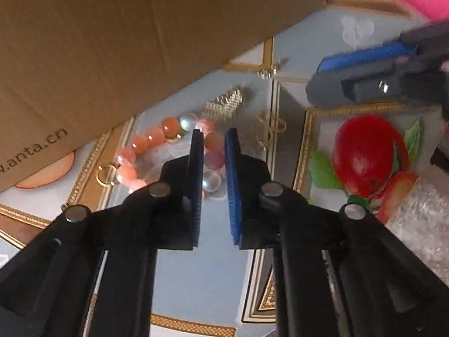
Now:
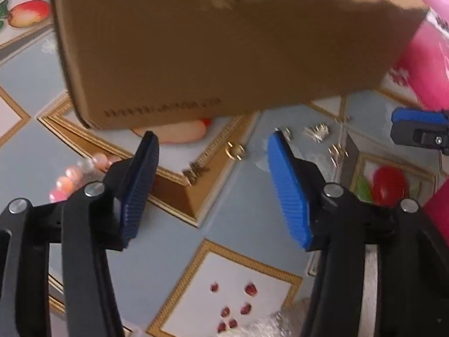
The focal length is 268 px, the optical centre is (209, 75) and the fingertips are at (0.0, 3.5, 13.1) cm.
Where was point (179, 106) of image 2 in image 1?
[27, 154]
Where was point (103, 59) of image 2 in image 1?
out of view
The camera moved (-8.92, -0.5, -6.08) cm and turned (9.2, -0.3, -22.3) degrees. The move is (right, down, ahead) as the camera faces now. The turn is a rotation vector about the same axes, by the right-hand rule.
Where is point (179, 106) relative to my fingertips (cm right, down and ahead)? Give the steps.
In image 1: (27, 154)
Lens distortion: too large to triangulate
Depth ~ 16.9 cm
Right of the camera = (x - centre x) * depth / focal length = (179 - 209) * 16.9 / 268 = -1.9 cm
Down from the camera = (y - centre y) * depth / focal length = (106 - 75) * 16.9 / 268 = 2.0 cm
From the fingertips = (right, down, depth) - fingertips = (-1.9, 2.0, 16.9) - (0.0, 3.5, 13.1) = (-1.9, -1.5, 3.8) cm
If I closed now, would that point be between the fingertips? no
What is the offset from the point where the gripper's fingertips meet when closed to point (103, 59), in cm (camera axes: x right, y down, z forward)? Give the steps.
In image 1: out of view, so can't triangulate
Depth ~ 12.2 cm
Right of the camera ~ -5.1 cm
Down from the camera ~ -0.8 cm
From the fingertips = (right, down, depth) - fingertips = (-5.1, -0.8, 12.2) - (0.0, 3.5, 13.1) = (-5.1, -4.3, -0.9) cm
If I closed now, would that point be between the fingertips? no
